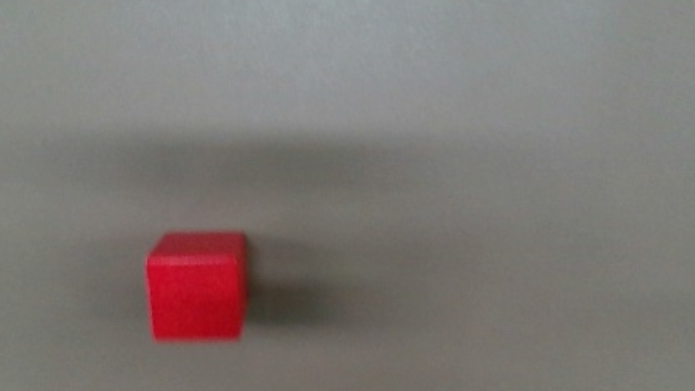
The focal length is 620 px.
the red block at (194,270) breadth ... 5 centimetres.
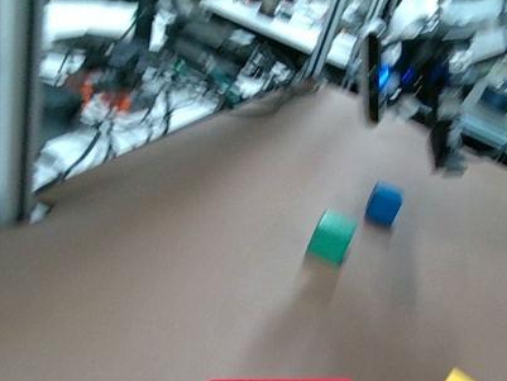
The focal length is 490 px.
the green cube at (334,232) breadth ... 5 centimetres.
